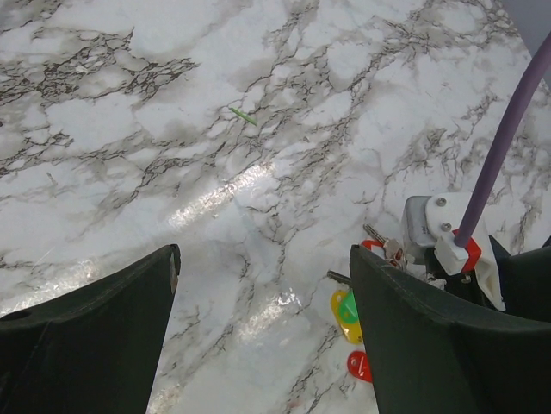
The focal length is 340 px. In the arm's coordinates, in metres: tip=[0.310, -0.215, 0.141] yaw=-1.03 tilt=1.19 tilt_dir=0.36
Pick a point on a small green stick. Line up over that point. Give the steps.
Small green stick: pixel (243, 115)
Going straight down, the gripper lands at: (202, 276)
Error right in the picture ≈ 0.027 m
Error up in the picture ≈ 0.144 m
Picture right, in the arm's axes = (cos(yaw), sin(yaw)) = (cos(-1.03), sin(-1.03)) = (0.515, -0.857)
Picture up, in the arm's axes = (-sin(yaw), cos(yaw)) = (0.857, 0.515)
Move = error right × picture right + error up × picture up = 0.027 × (0.515, -0.857) + 0.144 × (0.857, 0.515) = (0.137, 0.051) m
Target = tip + move = (0.310, -0.215) + (0.137, 0.051) = (0.447, -0.164) m
Length of the move = √(0.137² + 0.051²) = 0.146 m
Lined up before the move (within 0.02 m)? 0.146 ≥ 0.02, so no
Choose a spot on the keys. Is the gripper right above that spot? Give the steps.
Keys: pixel (346, 310)
Going straight down, the gripper lands at: (202, 276)
Error right in the picture ≈ 0.129 m
Error up in the picture ≈ -0.026 m
Picture right, in the arm's axes = (cos(yaw), sin(yaw)) = (cos(-1.03), sin(-1.03)) = (0.515, -0.857)
Picture up, in the arm's axes = (-sin(yaw), cos(yaw)) = (0.857, 0.515)
Move = error right × picture right + error up × picture up = 0.129 × (0.515, -0.857) + (-0.026) × (0.857, 0.515) = (0.044, -0.124) m
Target = tip + move = (0.310, -0.215) + (0.044, -0.124) = (0.354, -0.339) m
Length of the move = √(0.044² + (-0.124)²) = 0.132 m
Lined up (within 0.02 m)? 0.132 ≥ 0.02, so no
